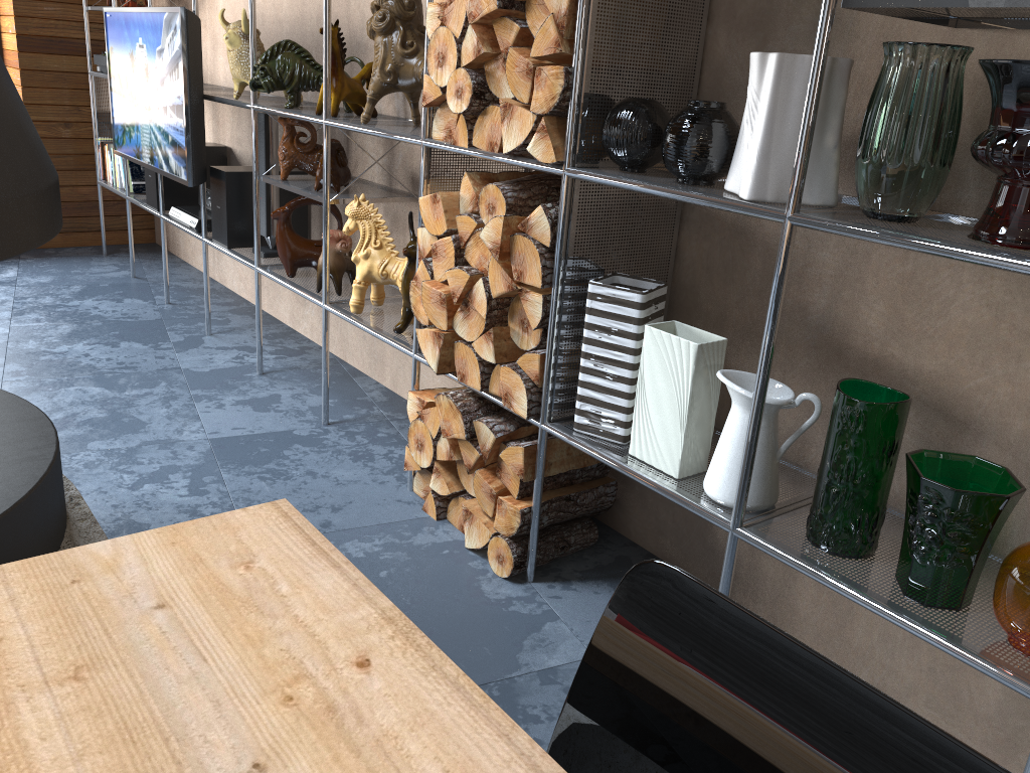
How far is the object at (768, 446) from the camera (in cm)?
171.9
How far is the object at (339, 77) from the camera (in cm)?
283.5
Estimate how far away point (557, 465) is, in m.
2.216
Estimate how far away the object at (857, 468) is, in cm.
156.1
